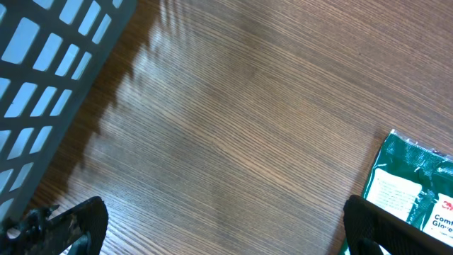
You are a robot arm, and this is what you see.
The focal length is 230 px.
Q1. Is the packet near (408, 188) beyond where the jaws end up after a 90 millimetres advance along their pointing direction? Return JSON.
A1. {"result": true}

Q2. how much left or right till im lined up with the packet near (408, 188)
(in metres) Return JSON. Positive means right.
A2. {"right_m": 0.197}

